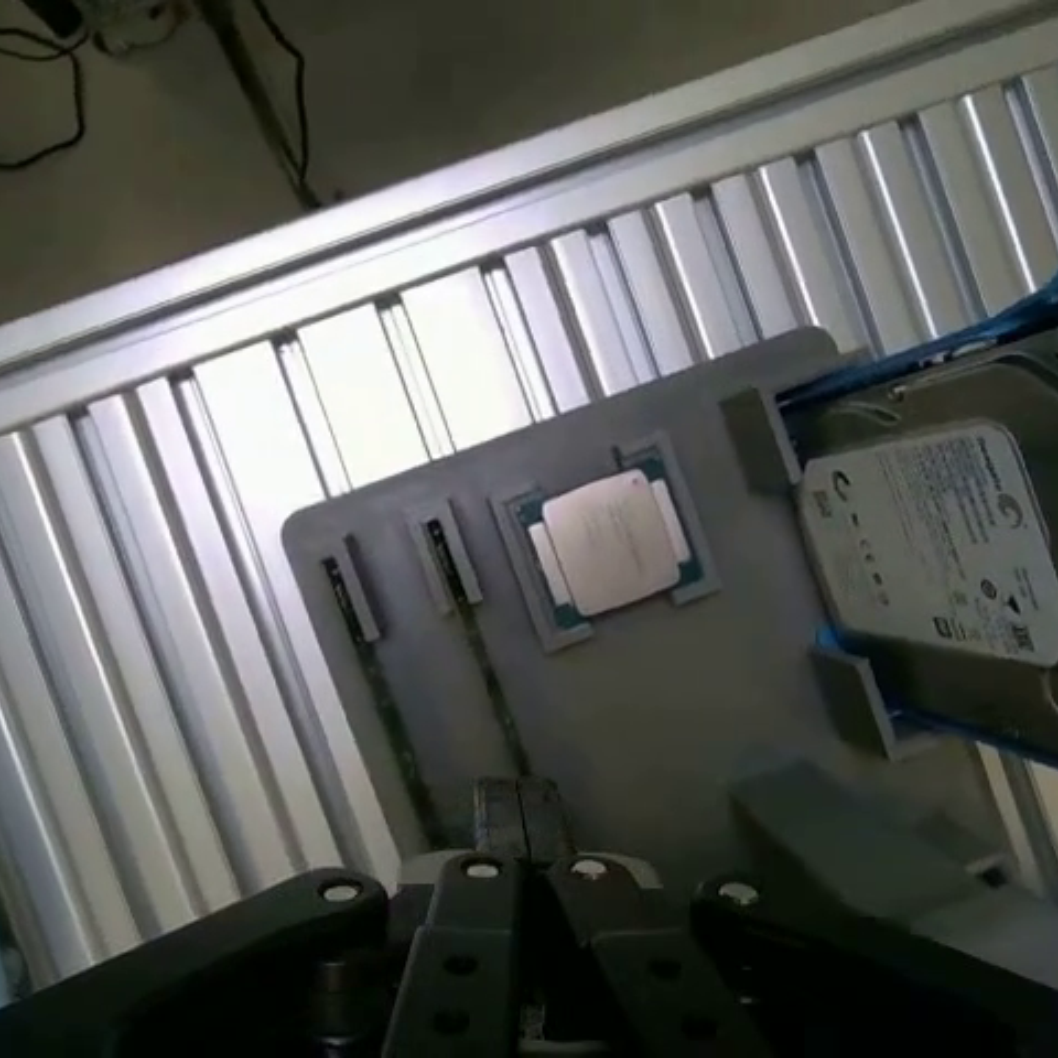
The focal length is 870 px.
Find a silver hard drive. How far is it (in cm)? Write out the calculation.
Position in the image: (977, 497)
Edge pixels: (937, 364), (1043, 753)
Apparent span = √((1043 - 937)² + (753 - 364)²) = 403 px
Actual span ≈ 10.0 cm
Distance = focal length · actual span / apparent span = 870 · 10.0 / 403 = 21.6 cm
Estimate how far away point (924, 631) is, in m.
0.24
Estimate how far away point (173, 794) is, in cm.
31.3
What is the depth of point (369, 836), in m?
0.31
